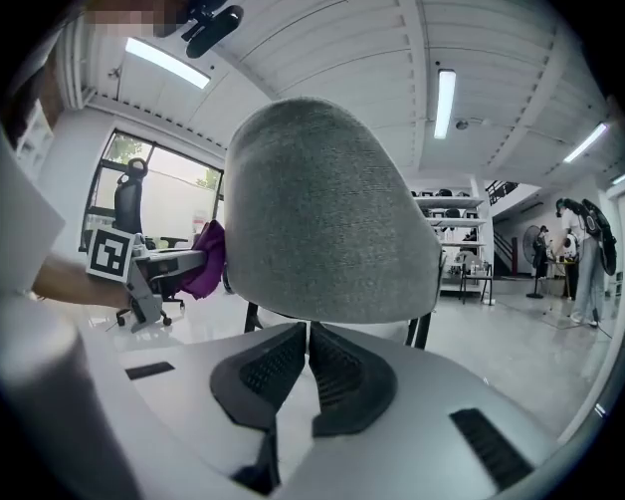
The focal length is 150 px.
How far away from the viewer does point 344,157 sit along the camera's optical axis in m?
0.135

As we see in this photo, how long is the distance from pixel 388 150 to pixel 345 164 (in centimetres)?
358.4

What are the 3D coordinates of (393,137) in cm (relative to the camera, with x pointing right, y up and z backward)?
(153.2, 211.0, -226.0)

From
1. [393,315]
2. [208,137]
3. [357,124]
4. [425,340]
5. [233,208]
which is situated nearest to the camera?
[357,124]

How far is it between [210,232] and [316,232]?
8.46 inches

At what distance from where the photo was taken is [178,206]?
261.7cm

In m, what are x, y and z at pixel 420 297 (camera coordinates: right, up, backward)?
(0.143, -0.063, -0.171)

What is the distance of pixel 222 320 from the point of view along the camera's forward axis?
1.205 m

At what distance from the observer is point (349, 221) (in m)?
0.146

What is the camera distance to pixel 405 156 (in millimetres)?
2723

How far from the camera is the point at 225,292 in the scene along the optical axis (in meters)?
2.019

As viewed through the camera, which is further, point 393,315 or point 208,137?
point 208,137

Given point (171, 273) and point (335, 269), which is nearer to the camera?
point (335, 269)

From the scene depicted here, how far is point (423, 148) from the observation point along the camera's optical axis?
2.335 meters

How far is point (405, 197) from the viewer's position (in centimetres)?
14.6

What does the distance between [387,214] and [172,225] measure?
3.952 m

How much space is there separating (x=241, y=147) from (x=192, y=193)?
3.932 metres

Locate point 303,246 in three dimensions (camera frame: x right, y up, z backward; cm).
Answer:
(-1.0, 0.4, -15.8)

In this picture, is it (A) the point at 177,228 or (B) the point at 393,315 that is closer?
(B) the point at 393,315

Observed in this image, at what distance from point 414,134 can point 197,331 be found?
4.034m

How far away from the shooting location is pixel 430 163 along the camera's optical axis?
2719 millimetres

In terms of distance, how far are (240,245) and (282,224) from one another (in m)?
0.079

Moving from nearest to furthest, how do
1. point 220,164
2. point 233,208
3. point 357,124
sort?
point 357,124 < point 233,208 < point 220,164
